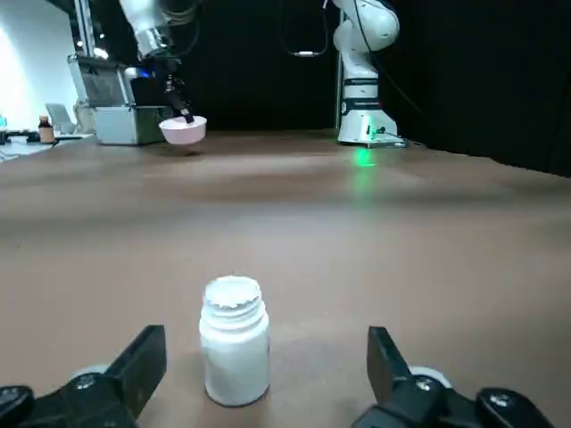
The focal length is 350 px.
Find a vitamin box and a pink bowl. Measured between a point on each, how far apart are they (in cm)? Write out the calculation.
Vitamin box: at (235, 343), depth ≈ 15.2 cm
Pink bowl: at (183, 131), depth ≈ 84.8 cm
Gap across the image ≈ 35.6 cm
Depth gap = 84.8 - 15.2 = 69.6 cm
Total distance = √(gap across the image² + depth gap²) = √(35.6² + 69.6²) = 78.2 cm
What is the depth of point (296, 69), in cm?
168.0
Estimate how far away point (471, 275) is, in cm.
28.8
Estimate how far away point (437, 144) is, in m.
1.052
